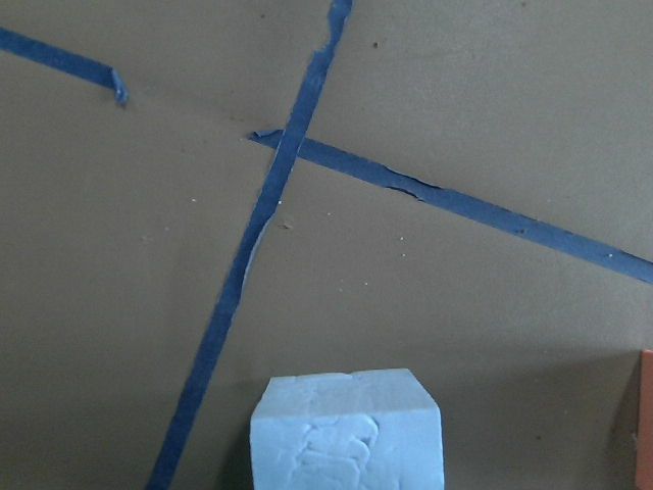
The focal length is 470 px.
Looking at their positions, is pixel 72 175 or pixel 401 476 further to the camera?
pixel 72 175

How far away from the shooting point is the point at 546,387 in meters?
0.209

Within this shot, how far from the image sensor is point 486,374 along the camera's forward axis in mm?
210

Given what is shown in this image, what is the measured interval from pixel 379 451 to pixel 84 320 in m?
0.142

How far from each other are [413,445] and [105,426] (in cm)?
13.9

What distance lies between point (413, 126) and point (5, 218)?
0.624ft

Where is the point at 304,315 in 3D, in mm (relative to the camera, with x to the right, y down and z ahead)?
(-10, 32, 211)

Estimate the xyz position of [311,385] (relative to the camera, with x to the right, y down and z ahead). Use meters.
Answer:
(-0.007, 0.058, 0.193)

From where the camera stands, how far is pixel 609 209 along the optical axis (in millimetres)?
215

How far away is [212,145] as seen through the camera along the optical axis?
216mm

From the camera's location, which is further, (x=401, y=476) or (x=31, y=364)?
(x=31, y=364)

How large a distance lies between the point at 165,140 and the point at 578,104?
0.625ft

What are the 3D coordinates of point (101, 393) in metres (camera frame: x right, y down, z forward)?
(-0.100, 0.066, 0.208)

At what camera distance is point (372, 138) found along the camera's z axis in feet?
0.709

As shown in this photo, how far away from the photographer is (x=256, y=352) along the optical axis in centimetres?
21.0

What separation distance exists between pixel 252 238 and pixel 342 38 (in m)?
0.102

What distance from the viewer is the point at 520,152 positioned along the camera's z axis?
0.216 m

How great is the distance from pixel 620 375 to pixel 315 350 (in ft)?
0.448

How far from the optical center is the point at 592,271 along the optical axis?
21.3 centimetres

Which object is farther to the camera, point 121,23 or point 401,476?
point 121,23

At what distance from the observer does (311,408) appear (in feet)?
0.526
